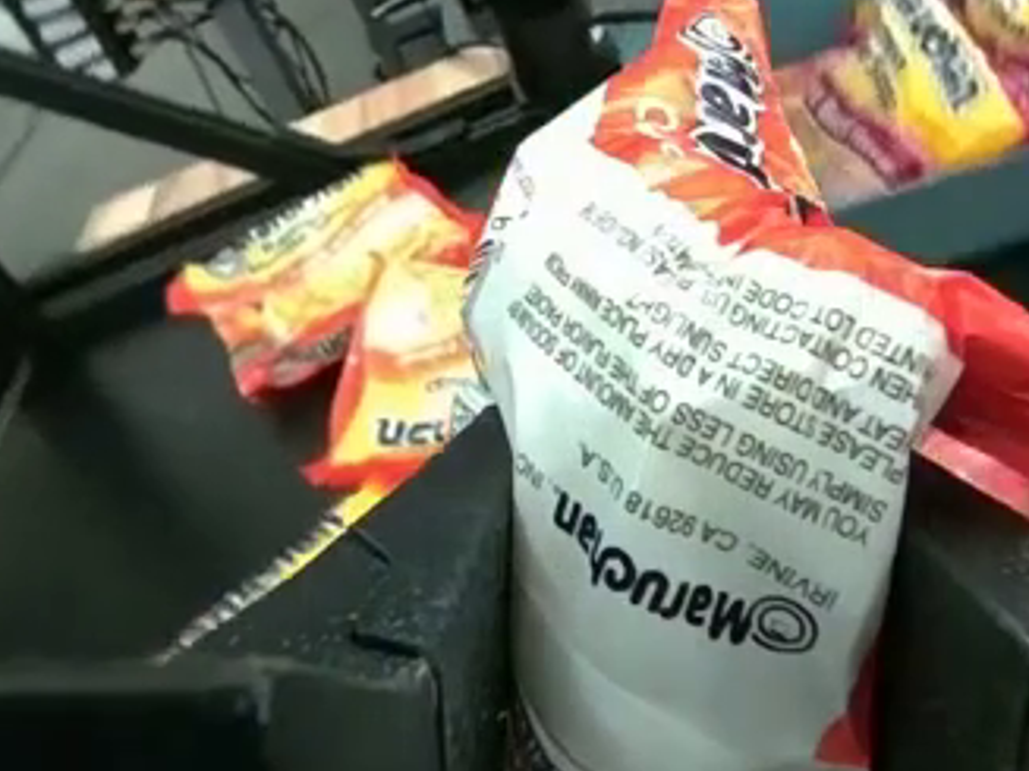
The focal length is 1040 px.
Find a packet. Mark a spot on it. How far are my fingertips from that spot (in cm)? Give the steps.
Where the fingertips would meet: pixel (698, 463), depth ≈ 10.9 cm
Packet: pixel (284, 284), depth ≈ 47.9 cm
Forward = object depth − fingertip depth = 47.9 − 10.9 = 37.0 cm
Right of the fingertips ≈ -15.5 cm
Down from the fingertips ≈ -1.9 cm
Total distance = √(forward² + right² + down²) = √(37.0² + (-15.5)² + (-1.9)²) = 40.2 cm
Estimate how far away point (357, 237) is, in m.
0.487
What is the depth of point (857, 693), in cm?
8.0
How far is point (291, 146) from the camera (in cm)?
56.4
